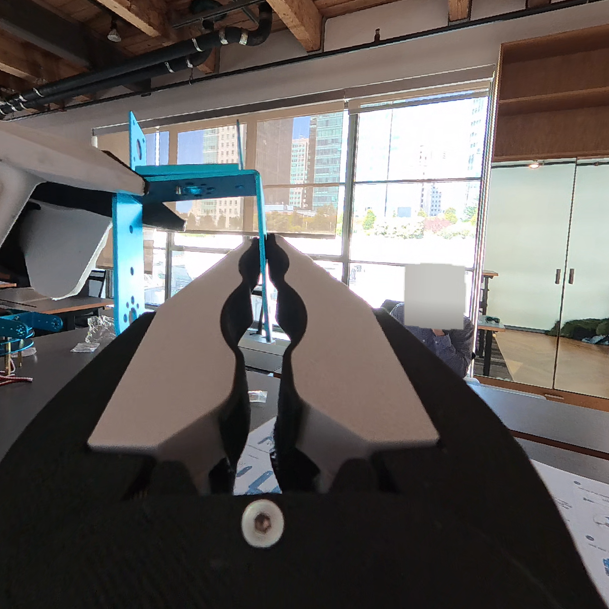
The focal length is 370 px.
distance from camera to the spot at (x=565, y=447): 0.50 meters
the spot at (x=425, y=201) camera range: 3.46 meters
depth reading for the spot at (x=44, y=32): 2.90 meters
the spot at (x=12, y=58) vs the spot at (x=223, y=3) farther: the spot at (x=12, y=58)
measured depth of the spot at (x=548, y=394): 2.74 meters
